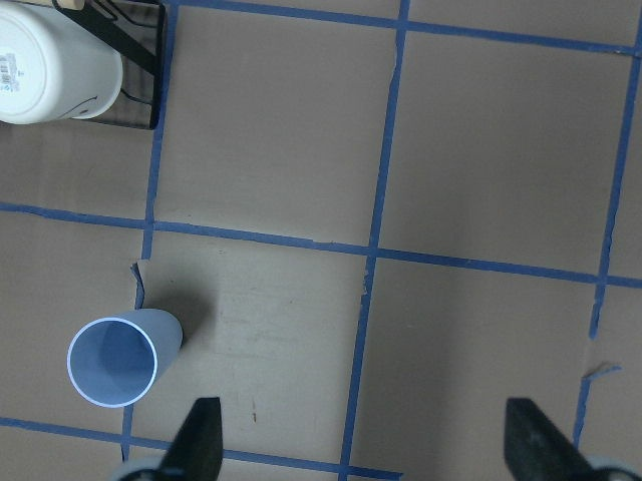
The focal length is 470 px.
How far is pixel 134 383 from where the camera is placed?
448 millimetres

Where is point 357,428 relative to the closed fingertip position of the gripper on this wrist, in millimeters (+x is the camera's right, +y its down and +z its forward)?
(24, 143, 341)

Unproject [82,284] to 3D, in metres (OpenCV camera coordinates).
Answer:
(-0.262, 0.045, 0.505)

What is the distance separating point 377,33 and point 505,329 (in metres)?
0.338

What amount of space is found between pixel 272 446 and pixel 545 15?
1.764 ft

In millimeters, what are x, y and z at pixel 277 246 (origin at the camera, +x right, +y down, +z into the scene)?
(-49, 4, 496)

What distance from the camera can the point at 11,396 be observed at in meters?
0.513

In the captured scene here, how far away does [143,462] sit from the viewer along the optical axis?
20.12 inches

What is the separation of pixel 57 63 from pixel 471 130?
37.8 cm

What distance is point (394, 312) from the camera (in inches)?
19.48

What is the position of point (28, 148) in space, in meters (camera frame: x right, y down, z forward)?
(-0.318, -0.101, 0.501)

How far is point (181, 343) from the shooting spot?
0.493 meters

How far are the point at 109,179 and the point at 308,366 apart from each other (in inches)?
11.52

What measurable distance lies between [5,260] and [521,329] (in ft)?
1.841

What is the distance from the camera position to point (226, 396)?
1.657ft

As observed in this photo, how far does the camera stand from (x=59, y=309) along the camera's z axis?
508 millimetres

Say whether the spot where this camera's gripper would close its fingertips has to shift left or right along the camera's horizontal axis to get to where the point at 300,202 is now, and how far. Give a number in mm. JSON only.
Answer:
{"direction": "left", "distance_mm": 37}

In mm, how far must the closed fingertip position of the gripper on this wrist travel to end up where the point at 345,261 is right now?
336

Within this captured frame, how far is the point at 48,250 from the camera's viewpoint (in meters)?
0.505

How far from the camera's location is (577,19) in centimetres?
47.6

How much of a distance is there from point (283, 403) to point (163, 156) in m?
0.295

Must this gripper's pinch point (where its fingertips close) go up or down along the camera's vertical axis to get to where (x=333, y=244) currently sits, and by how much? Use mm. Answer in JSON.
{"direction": "up", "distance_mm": 56}
